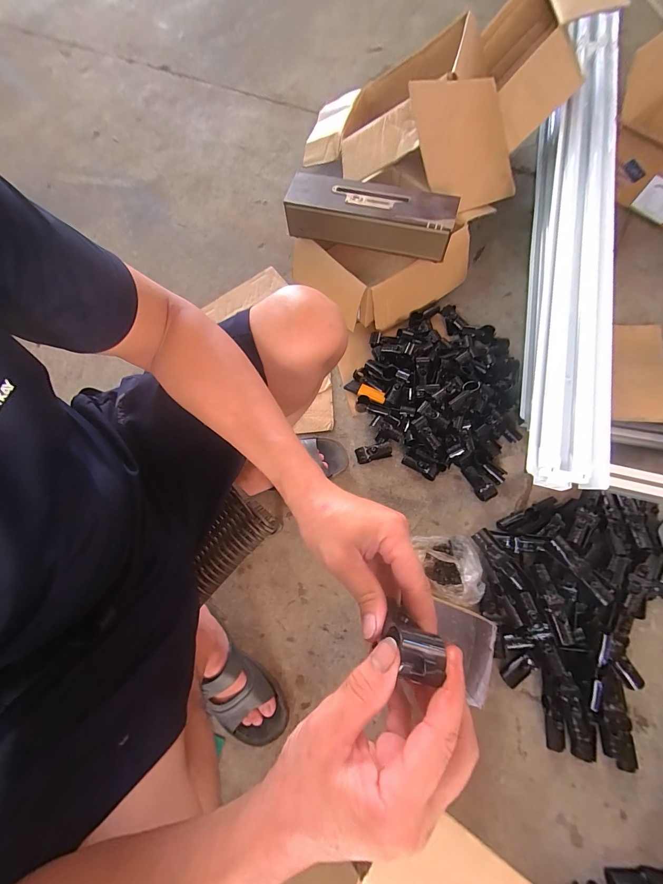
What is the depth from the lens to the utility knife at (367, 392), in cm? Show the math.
Opposite edges: (344, 385), (385, 397)
Physical size across the view ≈ 10.3 cm
Size in pixels = √((385 − 344)² + (397 − 385)²) = 43 px
Focal length ≈ 330 px
Distance = focal length × physical size ÷ size in pixels = 330 × 10.3 ÷ 43 = 79.0 cm
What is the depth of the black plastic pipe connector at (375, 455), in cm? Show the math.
Opposite edges: (355, 457), (392, 450)
Physical size across the view ≈ 8.4 cm
Size in pixels = √((392 − 355)² + (457 − 450)²) = 38 px
Distance = focal length × physical size ÷ size in pixels = 330 × 8.4 ÷ 38 = 72.9 cm
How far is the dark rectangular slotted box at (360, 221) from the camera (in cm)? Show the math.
Opposite edges: (284, 200), (454, 231)
Physical size across the view ≈ 39.5 cm
Size in pixels = √((454 − 284)² + (231 − 200)²) = 173 px
Distance = focal length × physical size ÷ size in pixels = 330 × 39.5 ÷ 173 = 75.3 cm
